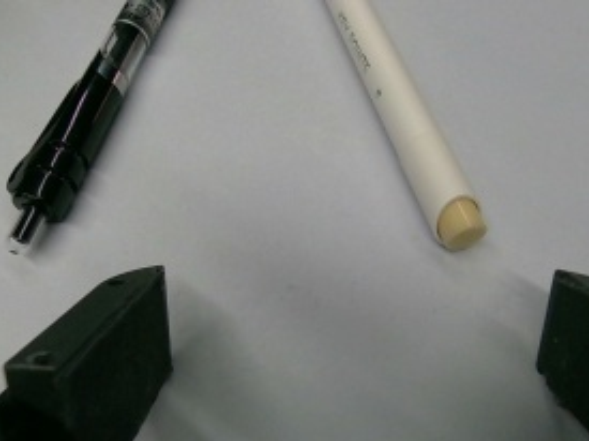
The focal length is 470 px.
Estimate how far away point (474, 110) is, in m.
0.140
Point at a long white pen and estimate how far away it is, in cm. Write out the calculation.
Pixel: (442, 187)
Opposite edges: (386, 129), (428, 108)
Size in the image = √((428 - 386)² + (129 - 108)²) = 47 px
Physical size ≈ 1.2 cm
Depth = focal length × physical size / size in the image = 470 × 1.2 / 47 = 12.0 cm
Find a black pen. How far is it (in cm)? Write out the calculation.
Pixel: (48, 176)
Opposite edges: (58, 109), (106, 133)
Size in the image = √((106 - 58)² + (133 - 109)²) = 54 px
Physical size ≈ 1.4 cm
Depth = focal length × physical size / size in the image = 470 × 1.4 / 54 = 12.2 cm
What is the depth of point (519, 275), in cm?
11.3
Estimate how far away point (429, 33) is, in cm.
15.7
